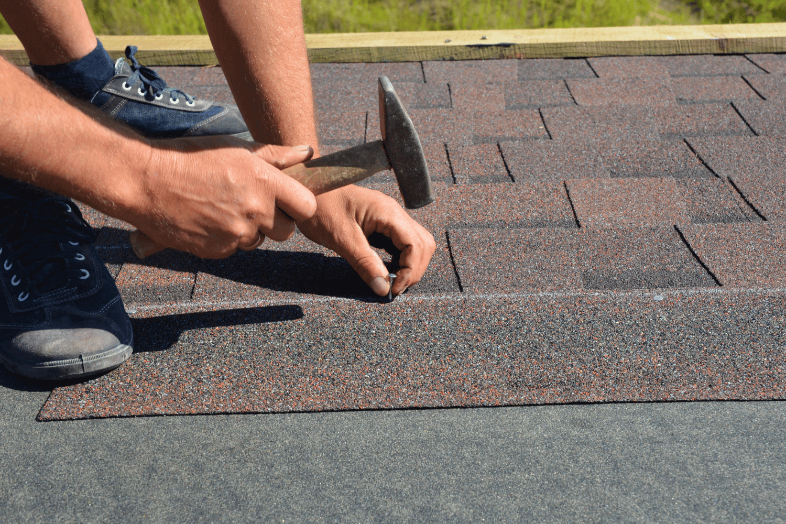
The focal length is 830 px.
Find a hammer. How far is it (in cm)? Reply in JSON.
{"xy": [358, 163], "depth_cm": 73.2}
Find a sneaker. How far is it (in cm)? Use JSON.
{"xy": [144, 97], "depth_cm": 99.8}
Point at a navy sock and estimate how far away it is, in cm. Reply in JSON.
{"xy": [81, 73], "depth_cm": 97.1}
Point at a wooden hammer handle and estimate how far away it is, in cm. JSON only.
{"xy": [309, 177], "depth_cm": 73.6}
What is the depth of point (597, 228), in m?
0.904
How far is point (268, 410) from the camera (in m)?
0.710
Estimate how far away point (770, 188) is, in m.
0.958
